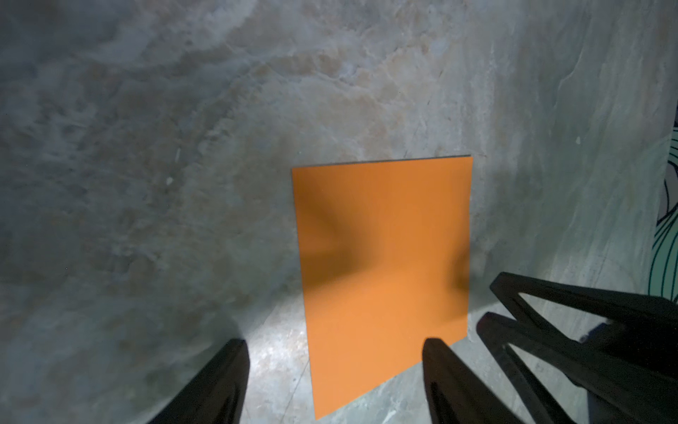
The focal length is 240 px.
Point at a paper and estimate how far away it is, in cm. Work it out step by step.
Position in the image: (381, 257)
Opposite edges: (382, 161), (398, 373)
Span in pixels = sqrt((398 - 382)^2 + (373 - 161)^2) = 213 px
Physical span ≈ 12.1 cm
Depth = focal length * physical span / span in pixels = 240 * 12.1 / 213 = 13.6 cm
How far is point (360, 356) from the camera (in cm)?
13.3
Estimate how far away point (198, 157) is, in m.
0.089
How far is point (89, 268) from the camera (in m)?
0.078
